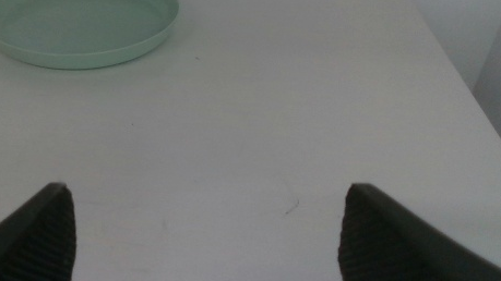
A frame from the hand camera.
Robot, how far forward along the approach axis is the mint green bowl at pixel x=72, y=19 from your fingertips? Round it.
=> 0.38 m
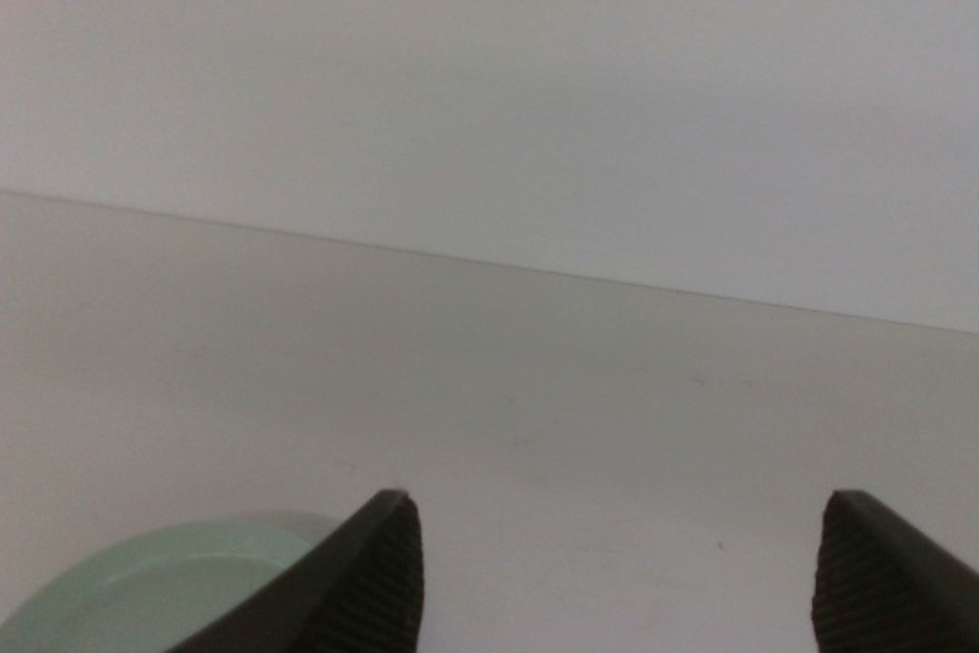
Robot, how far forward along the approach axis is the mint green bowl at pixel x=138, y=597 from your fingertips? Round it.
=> 0.26 m
